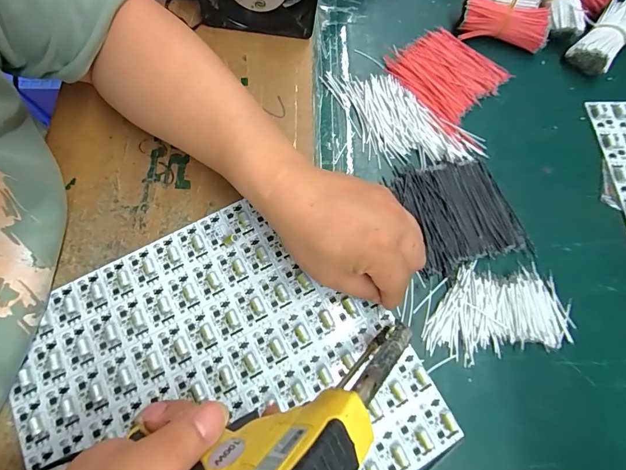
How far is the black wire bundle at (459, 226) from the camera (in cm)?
32.3
